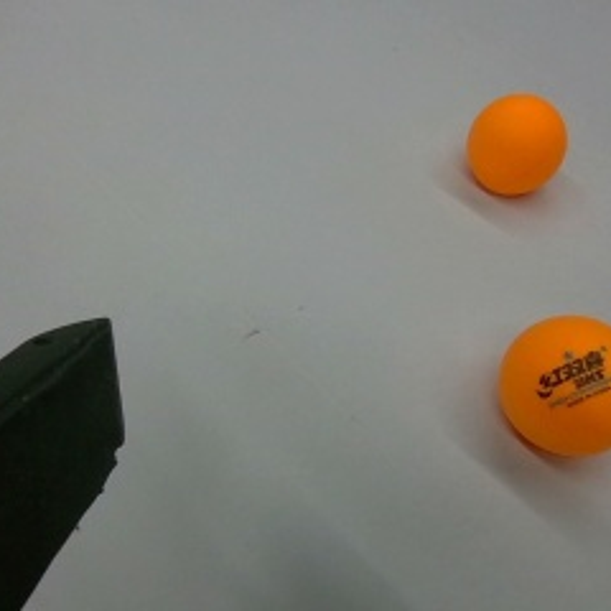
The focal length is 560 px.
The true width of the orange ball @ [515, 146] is 4cm.
